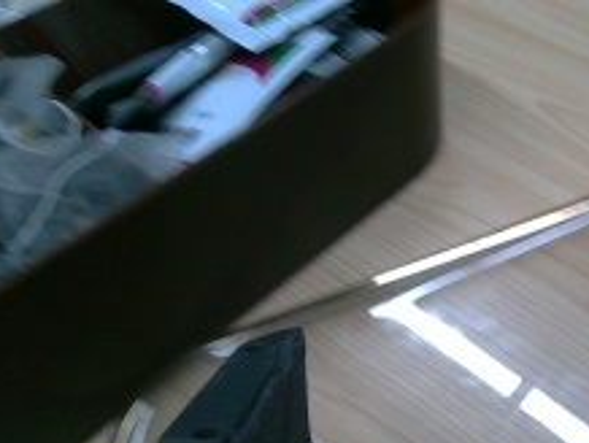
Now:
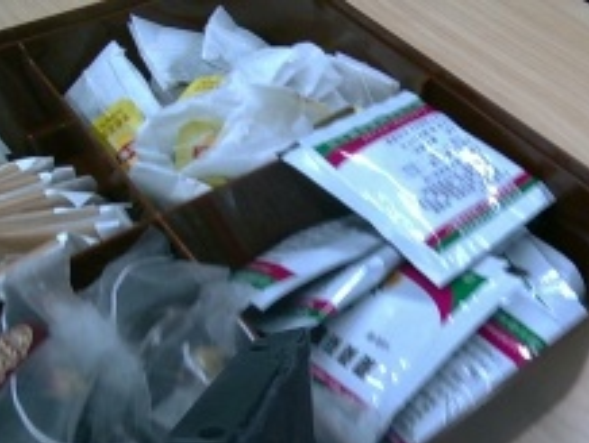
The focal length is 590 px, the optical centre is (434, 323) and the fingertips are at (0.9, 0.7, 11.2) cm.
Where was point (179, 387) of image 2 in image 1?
out of view
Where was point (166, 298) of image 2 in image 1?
out of view
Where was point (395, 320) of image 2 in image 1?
[221, 96]
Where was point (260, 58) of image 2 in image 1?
out of view
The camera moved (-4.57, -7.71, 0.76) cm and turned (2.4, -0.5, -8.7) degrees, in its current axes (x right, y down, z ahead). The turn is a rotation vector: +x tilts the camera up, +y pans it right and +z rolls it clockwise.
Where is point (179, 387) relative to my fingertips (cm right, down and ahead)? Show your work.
In image 1: out of view, so can't triangulate
Depth ≈ 16.1 cm
Right of the camera = (x - centre x) * depth / focal length = (179 - 434) * 16.1 / 590 = -7.0 cm
Down from the camera = (y - centre y) * depth / focal length = (387 - 323) * 16.1 / 590 = 1.7 cm
Offset = (right, down, depth) - fingertips = (-7.0, 1.7, 16.1) - (0.9, 0.7, 11.2) = (-7.9, 1.0, 4.9) cm
If I closed now, would that point be between the fingertips? no
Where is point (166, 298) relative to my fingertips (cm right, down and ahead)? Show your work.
In image 1: out of view, so can't triangulate
Depth ≈ 17.8 cm
Right of the camera = (x - centre x) * depth / focal length = (166 - 434) * 17.8 / 590 = -8.1 cm
Down from the camera = (y - centre y) * depth / focal length = (298 - 323) * 17.8 / 590 = -0.8 cm
Offset = (right, down, depth) - fingertips = (-8.1, -0.8, 17.8) - (0.9, 0.7, 11.2) = (-9.0, -1.5, 6.6) cm
If I closed now, would that point be between the fingertips? no
